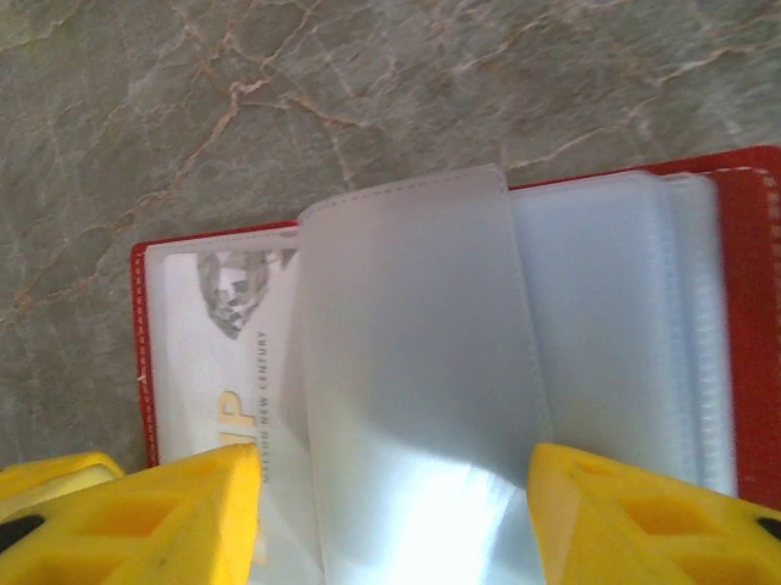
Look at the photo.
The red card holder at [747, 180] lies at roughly 8.0 centimeters from the camera.
